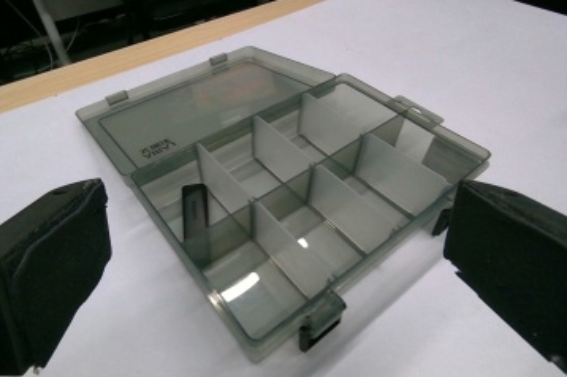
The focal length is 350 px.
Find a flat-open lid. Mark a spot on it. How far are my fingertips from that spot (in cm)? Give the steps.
Where the fingertips would meet: at (284, 196), depth ≈ 11.2 cm
Flat-open lid: at (154, 118), depth ≈ 30.8 cm
Ahead = object depth - fingertip depth = 30.8 - 11.2 = 19.6 cm
Right of the fingertips ≈ -9.9 cm
Down from the fingertips ≈ -6.7 cm
Distance = sqrt(ahead^2 + right^2 + down^2) = sqrt(19.6^2 + (-9.9)^2 + (-6.7)^2) = 23.0 cm
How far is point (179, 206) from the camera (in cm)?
24.6
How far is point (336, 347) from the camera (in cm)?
18.3
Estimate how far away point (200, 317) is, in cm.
19.5
